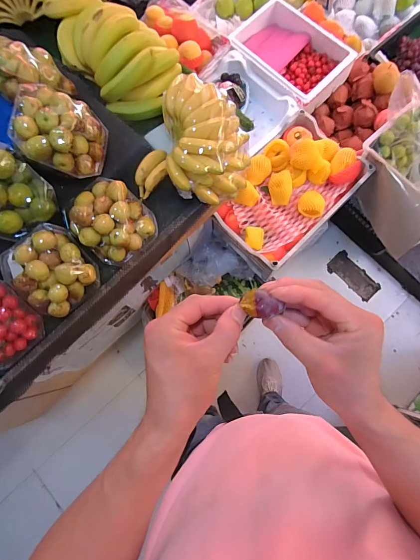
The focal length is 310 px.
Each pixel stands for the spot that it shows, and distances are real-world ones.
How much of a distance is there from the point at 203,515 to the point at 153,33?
2.877 ft

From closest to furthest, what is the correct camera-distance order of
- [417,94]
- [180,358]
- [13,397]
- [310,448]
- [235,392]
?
[180,358], [310,448], [13,397], [417,94], [235,392]

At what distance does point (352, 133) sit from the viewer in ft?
4.433

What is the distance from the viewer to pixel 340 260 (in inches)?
61.98

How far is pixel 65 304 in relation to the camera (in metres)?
0.608

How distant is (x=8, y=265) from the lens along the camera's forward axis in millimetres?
583

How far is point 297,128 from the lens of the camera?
117.2cm

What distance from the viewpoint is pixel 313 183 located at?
45.82 inches

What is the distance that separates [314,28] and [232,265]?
1059mm

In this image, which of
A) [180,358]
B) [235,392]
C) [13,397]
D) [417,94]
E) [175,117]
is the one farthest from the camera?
[235,392]

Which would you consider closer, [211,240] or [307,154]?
[307,154]

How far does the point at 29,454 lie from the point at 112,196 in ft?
5.109

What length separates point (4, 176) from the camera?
52.8 centimetres

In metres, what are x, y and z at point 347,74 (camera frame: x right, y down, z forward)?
(0.573, -0.853, 1.301)

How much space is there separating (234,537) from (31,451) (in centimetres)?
169.1

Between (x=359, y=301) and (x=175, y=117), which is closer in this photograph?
(x=175, y=117)

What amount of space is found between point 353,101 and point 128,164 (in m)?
1.187

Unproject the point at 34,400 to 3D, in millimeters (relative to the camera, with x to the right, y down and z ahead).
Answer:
(-853, 586, 1524)

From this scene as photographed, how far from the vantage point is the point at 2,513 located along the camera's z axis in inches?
59.95

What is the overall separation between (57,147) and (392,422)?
2.003 feet

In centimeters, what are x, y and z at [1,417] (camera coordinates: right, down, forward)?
(-97.3, 63.8, 146.0)

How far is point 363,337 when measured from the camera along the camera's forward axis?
253 mm

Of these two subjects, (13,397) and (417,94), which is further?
(417,94)
